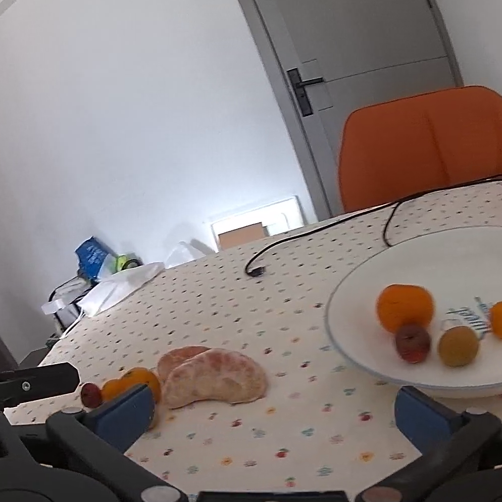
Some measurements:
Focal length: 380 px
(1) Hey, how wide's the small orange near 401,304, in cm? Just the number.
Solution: 3
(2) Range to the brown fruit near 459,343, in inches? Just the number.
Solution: 8
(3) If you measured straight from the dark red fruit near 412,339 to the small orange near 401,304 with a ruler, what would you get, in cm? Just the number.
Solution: 3
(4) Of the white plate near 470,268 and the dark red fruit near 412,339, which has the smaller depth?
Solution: dark red fruit
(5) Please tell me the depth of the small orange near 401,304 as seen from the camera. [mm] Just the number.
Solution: 252
